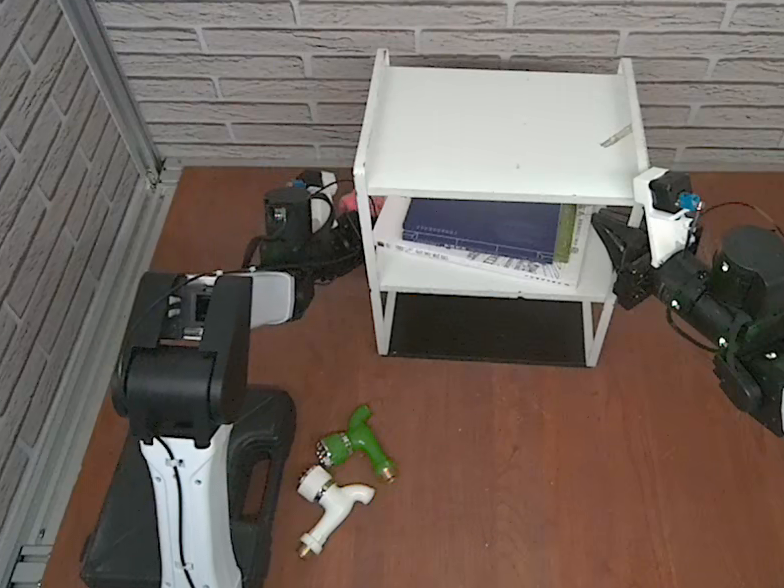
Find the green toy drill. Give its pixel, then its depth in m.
(334, 449), 0.883 m
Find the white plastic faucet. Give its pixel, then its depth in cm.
(334, 500), 85.9 cm
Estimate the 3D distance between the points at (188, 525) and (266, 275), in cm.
26.1
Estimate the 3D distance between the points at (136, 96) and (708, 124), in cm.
93.1
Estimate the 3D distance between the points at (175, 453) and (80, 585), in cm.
31.3
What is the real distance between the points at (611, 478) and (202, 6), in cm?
85.1
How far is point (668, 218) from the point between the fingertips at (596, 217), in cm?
13.4
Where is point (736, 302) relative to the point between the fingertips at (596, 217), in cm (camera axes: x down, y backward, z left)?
7.9, 16.0, -9.3
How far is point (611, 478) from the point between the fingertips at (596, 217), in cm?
33.9
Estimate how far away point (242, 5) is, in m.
1.03
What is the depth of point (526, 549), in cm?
84.4
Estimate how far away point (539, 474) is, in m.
0.90
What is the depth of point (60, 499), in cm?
88.6
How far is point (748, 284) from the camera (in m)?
0.62
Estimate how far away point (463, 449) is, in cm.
92.1
